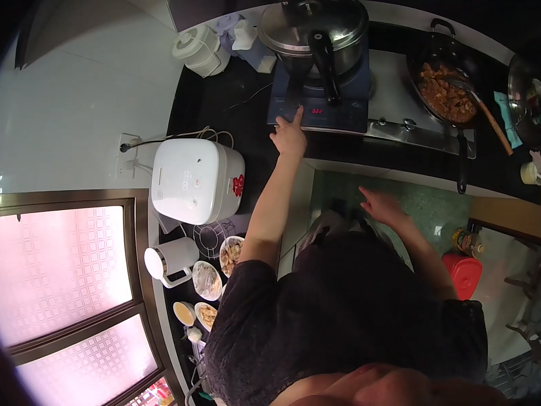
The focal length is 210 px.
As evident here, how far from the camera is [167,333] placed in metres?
0.927

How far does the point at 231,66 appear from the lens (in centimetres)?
81.9

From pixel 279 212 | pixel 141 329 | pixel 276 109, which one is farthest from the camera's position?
pixel 141 329

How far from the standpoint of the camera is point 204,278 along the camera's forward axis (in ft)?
2.912

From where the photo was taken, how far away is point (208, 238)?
86.1 centimetres

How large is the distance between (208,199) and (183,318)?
2.463 ft

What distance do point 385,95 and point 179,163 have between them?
0.767 meters

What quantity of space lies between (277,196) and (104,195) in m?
0.725

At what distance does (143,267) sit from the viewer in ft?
2.704

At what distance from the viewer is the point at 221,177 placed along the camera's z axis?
2.068 ft

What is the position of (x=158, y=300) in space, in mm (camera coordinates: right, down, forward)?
(-608, 510, 901)

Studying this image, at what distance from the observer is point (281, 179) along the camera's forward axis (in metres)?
0.482

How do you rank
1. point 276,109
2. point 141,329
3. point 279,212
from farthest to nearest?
point 141,329, point 276,109, point 279,212

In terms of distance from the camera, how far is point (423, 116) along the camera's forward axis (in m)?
0.568

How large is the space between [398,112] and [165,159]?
86.4cm

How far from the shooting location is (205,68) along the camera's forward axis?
0.767m

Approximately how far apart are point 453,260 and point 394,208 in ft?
4.262

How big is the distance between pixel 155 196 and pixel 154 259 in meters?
0.249

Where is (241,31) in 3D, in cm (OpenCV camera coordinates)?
(-11.4, -57.2, 51.8)

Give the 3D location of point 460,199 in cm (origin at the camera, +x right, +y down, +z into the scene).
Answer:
(155.0, -2.3, 117.0)

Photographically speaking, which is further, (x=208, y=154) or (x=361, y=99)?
(x=208, y=154)

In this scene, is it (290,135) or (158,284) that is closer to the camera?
(290,135)
